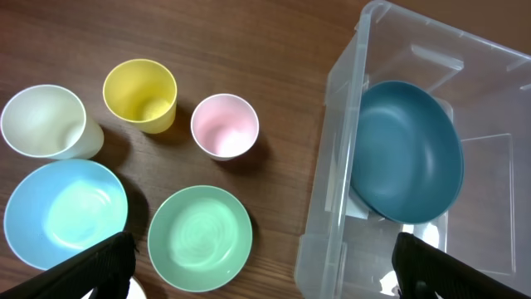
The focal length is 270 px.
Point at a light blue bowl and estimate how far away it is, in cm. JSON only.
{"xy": [64, 213], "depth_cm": 32.6}
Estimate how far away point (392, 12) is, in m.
0.334
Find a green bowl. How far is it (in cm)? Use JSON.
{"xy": [201, 237], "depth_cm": 35.3}
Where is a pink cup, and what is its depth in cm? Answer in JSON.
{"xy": [224, 124], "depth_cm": 38.2}
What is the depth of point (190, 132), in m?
0.381
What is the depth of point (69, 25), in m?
0.379
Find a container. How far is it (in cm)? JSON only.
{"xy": [333, 207], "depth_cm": 26.9}
